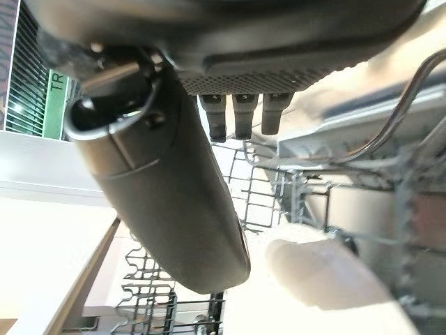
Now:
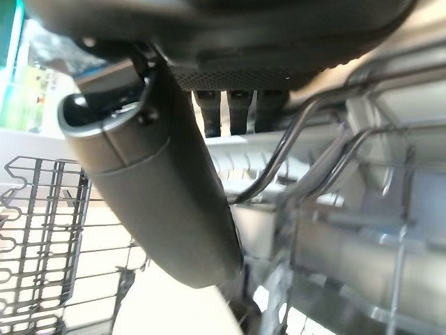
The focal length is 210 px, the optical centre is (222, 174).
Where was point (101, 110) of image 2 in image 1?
on the gripper
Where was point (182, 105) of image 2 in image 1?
on the gripper
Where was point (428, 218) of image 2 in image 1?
out of view
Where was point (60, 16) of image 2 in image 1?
on the gripper
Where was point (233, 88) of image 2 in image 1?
on the gripper
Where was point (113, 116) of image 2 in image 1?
on the gripper
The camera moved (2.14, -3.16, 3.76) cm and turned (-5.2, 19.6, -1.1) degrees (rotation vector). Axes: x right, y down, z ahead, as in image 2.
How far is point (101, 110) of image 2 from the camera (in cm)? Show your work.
Match in image 1: it moves with the camera, so can't triangulate
Estimated depth ≈ 5.6 cm
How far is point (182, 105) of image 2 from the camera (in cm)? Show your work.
Match in image 1: it moves with the camera, so can't triangulate
Estimated depth ≈ 6.1 cm
